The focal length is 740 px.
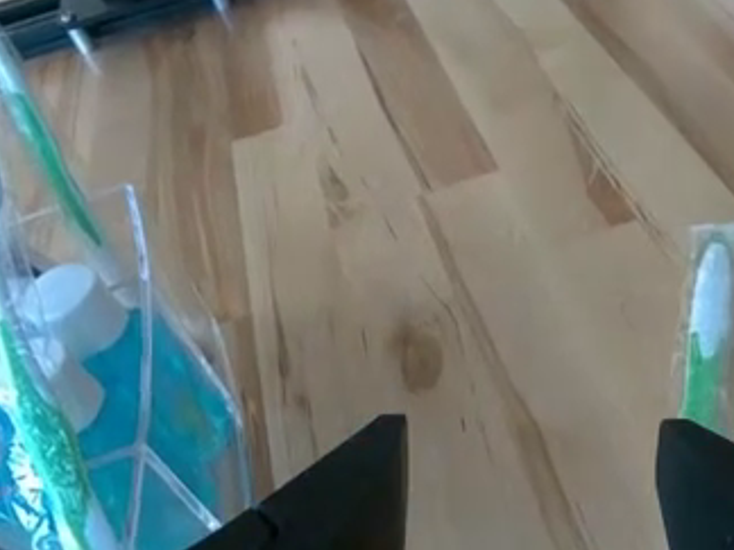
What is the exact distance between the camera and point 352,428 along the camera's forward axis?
0.930 feet

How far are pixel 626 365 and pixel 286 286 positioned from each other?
0.160m

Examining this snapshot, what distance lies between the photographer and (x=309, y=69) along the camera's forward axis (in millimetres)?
486

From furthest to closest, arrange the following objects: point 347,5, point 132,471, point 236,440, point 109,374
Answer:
point 347,5
point 236,440
point 109,374
point 132,471

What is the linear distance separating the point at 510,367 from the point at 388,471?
0.667ft

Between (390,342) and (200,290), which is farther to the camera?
(200,290)

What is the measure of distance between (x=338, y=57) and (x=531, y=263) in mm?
232

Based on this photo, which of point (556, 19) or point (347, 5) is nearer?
point (556, 19)

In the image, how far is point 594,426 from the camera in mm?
254

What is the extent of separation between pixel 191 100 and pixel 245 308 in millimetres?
202

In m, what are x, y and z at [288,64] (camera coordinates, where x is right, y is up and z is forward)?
(-0.049, 0.135, 0.497)

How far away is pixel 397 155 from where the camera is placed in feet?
1.306

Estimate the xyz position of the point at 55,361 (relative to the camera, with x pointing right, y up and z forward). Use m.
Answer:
(-0.083, -0.024, 0.207)

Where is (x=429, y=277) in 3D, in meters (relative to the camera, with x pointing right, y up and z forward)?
(0.028, -0.001, 0.328)

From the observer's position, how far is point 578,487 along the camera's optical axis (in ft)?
0.783

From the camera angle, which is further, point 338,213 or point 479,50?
point 479,50

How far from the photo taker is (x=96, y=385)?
8.58 inches

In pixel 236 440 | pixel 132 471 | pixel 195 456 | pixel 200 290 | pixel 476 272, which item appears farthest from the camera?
pixel 200 290

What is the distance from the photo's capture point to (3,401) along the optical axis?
19.5 centimetres

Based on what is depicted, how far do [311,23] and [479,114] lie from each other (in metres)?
0.180

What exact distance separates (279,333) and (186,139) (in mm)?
183

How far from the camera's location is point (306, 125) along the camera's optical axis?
44.0cm

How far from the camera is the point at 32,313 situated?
20.3 cm
